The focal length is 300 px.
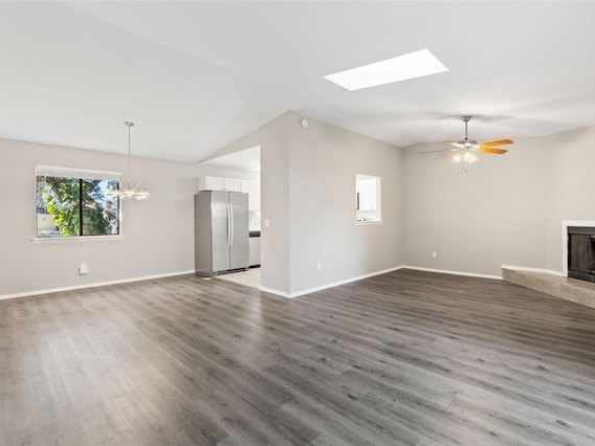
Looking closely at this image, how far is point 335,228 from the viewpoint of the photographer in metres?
5.63

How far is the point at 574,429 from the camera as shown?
173 centimetres

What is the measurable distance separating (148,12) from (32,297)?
16.6ft

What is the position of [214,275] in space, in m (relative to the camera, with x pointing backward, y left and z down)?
(-6.76, 1.84, 1.18)

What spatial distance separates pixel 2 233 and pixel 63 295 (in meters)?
1.37

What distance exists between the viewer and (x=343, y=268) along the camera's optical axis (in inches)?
228

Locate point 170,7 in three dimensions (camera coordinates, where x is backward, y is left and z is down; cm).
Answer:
(-259, 107, -183)

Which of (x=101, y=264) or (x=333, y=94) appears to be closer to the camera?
(x=333, y=94)

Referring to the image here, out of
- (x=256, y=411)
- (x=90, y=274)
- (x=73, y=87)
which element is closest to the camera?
(x=256, y=411)

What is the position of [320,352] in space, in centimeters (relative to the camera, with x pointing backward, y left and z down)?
(-288, -22, 125)

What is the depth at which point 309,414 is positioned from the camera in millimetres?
1969

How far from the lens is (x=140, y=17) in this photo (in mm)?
2775

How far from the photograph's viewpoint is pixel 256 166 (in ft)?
25.3

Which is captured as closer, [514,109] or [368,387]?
[368,387]

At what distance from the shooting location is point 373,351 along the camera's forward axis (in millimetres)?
2874

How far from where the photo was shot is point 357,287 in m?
5.44

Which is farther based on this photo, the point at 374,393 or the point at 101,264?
the point at 101,264

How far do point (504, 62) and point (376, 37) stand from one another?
140cm

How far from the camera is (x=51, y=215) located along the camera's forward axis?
5639 mm

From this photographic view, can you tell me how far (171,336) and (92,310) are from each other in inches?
73.4

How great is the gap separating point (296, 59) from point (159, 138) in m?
3.54

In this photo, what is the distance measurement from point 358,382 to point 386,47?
3.02 m

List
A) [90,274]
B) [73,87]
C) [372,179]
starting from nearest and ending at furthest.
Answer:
[73,87]
[90,274]
[372,179]
